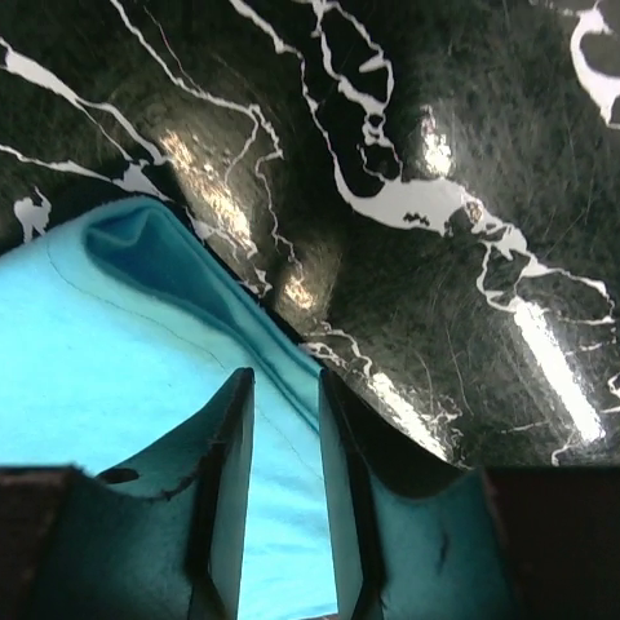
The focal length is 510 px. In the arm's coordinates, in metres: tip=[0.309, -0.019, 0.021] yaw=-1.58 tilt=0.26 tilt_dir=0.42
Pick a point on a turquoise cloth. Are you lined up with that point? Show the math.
Turquoise cloth: at (83, 342)
Where the gripper would land: (288, 359)
Error right in the image ≈ -0.062 m
Error up in the image ≈ 0.007 m
Image right, in the arm's axes = (cos(yaw), sin(yaw)) = (cos(-1.58), sin(-1.58)) = (-0.009, -1.000)
Image up, in the arm's axes = (-sin(yaw), cos(yaw)) = (1.000, -0.009)
Move = error right × image right + error up × image up = -0.062 × (-0.009, -1.000) + 0.007 × (1.000, -0.009) = (0.008, 0.062) m
Goal = tip + move = (0.309, -0.019) + (0.008, 0.062) = (0.317, 0.043) m
Length of the move = √(0.008² + 0.062²) = 0.063 m
Lined up (within 0.02 m)? 0.063 ≥ 0.02, so no
